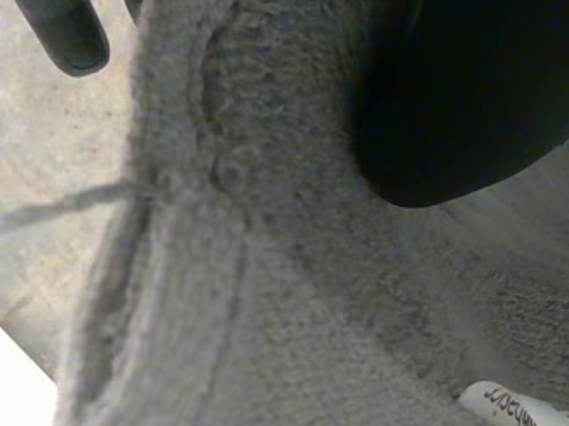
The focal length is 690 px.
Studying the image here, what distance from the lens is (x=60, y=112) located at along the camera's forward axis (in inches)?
24.77

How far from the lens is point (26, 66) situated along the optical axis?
0.622m

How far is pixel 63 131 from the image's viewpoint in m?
0.632

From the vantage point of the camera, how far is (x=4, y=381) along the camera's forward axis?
1.990ft

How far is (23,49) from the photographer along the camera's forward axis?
61.9cm

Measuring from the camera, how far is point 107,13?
618 millimetres

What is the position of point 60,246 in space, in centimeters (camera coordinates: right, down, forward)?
(-20.5, 3.1, 64.8)

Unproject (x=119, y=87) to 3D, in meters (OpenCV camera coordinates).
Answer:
(-0.148, -0.113, 0.632)

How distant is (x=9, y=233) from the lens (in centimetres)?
63.9

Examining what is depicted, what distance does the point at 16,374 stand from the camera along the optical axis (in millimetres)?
623

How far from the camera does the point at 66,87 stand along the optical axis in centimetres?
62.6
